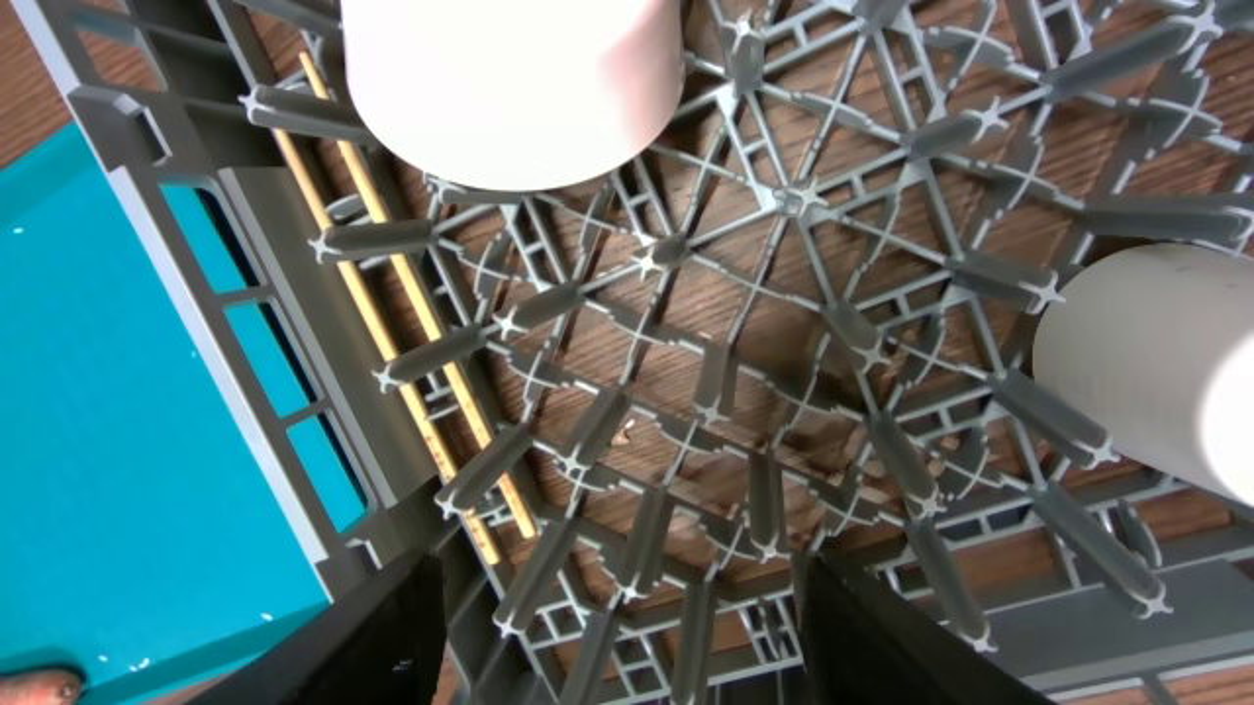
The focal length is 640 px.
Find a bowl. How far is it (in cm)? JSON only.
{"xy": [508, 79], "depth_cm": 17.0}
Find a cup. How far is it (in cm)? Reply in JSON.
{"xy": [1157, 373], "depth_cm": 18.1}
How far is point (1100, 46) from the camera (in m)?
0.24
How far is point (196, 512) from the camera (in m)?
0.38
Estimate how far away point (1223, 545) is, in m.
0.26
